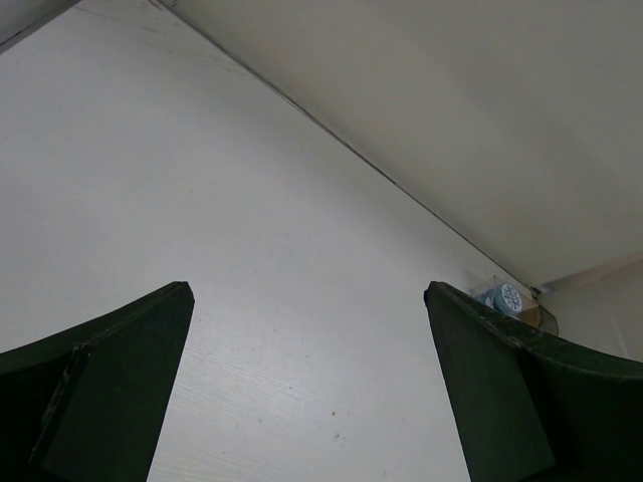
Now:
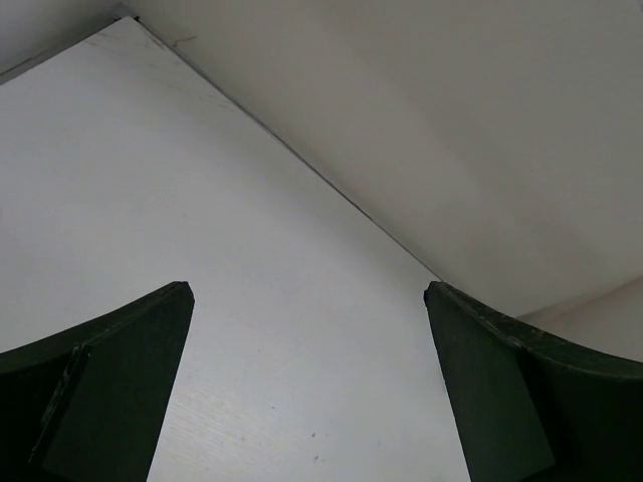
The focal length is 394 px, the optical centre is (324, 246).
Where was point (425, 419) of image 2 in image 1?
hidden
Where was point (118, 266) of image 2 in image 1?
[121, 250]
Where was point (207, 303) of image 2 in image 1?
[217, 282]
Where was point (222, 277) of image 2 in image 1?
[233, 255]
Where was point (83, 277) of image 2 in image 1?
[86, 263]
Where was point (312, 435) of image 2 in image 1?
[332, 413]
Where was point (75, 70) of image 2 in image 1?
[66, 41]
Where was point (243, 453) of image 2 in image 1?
[260, 435]
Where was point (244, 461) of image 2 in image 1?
[261, 443]
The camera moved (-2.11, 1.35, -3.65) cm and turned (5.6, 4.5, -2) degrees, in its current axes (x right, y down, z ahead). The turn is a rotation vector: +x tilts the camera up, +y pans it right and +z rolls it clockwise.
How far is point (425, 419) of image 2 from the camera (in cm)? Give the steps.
Same point in image 1: hidden, so can't triangulate
Depth by eye: about 68.6 cm
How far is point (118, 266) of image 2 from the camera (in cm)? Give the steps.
Same point in image 1: (121, 250)
Lens distortion: small
With the camera's turn undone = (121, 250) rotated by (-5.6, -4.5, 2) degrees = (78, 282)
Disparity in x = 78 - 118 = -40 px
Pixels from centre = 78 - 324 = -246 px
Depth = (focal length * move right - pixels from centre * move ahead) / disparity = (394 * (-2.11) - (-246) * (-3.65)) / (-40) = (-831.34 - 897.9) / (-40) = -1729.24 / (-40) = 43.2 cm
